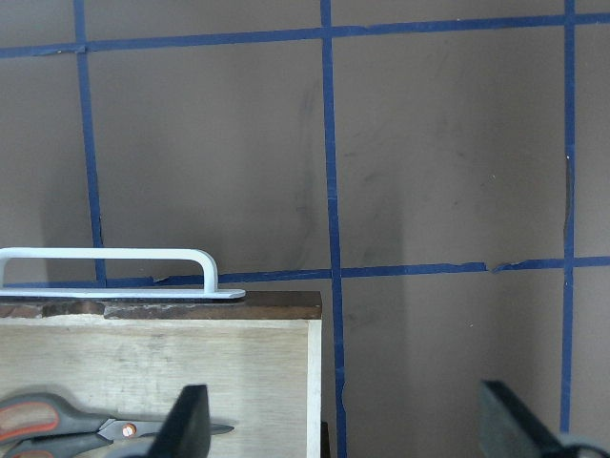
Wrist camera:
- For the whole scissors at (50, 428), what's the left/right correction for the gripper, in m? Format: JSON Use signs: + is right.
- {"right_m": -0.214}
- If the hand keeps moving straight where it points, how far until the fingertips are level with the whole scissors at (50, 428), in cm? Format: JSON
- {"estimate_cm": 17.5}
